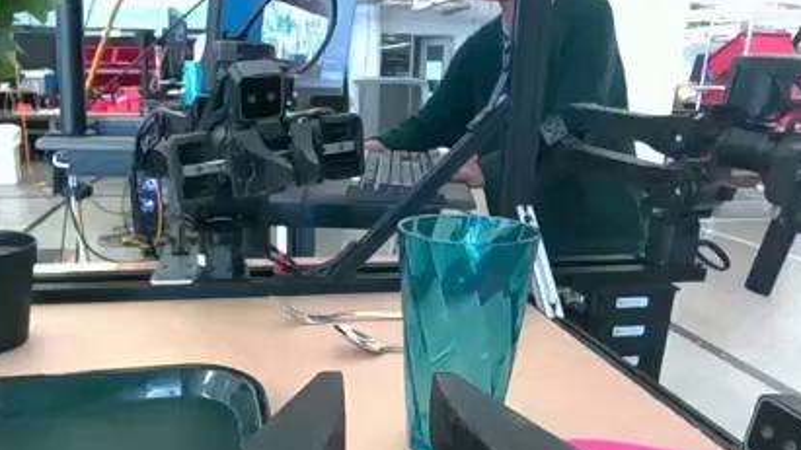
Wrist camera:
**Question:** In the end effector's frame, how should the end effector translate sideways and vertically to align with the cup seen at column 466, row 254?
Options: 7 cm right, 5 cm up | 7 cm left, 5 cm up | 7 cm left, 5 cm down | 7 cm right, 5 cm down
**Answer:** 7 cm right, 5 cm down

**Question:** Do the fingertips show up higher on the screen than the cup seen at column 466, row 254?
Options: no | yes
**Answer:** no

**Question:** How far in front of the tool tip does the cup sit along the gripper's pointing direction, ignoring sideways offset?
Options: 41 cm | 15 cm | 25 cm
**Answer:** 25 cm

